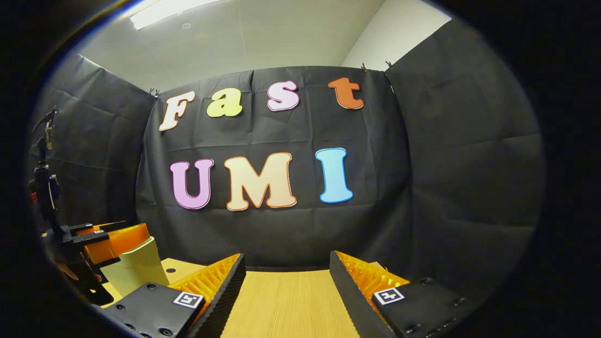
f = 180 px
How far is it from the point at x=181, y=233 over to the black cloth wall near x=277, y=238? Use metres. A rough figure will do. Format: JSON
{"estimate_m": 0.61}
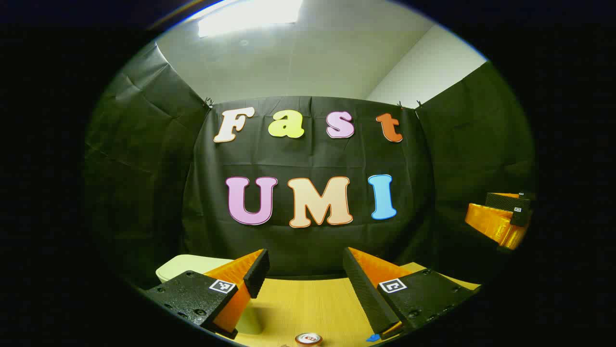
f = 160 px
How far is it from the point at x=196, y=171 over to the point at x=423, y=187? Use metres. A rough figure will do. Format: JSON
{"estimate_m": 1.43}
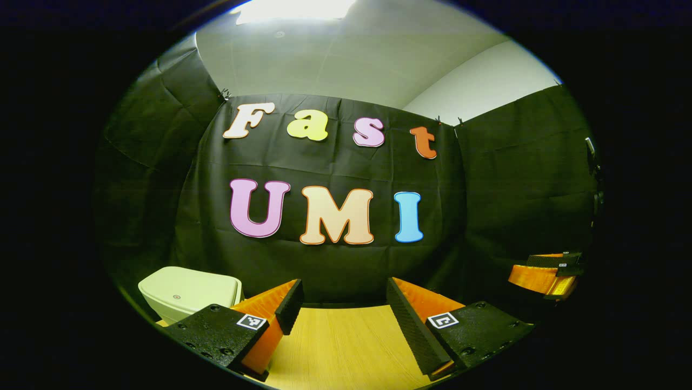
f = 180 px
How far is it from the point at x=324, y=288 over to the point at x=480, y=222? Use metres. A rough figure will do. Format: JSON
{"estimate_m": 0.89}
